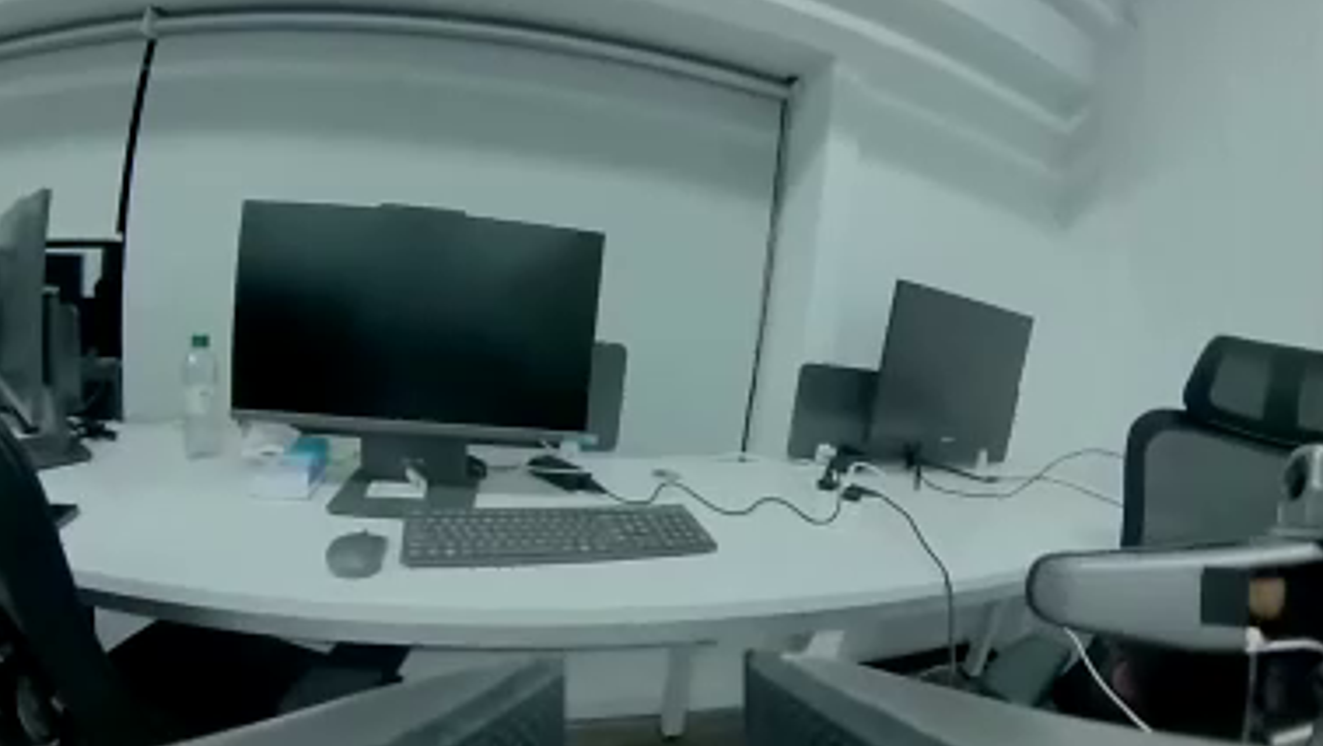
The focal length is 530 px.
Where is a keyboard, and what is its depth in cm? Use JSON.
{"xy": [442, 537], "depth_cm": 63.2}
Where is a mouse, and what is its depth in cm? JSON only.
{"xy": [358, 555], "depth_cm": 54.7}
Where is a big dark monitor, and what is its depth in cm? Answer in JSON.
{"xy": [950, 383], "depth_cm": 117.9}
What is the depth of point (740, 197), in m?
1.361
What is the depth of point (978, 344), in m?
1.189
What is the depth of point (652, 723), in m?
1.321
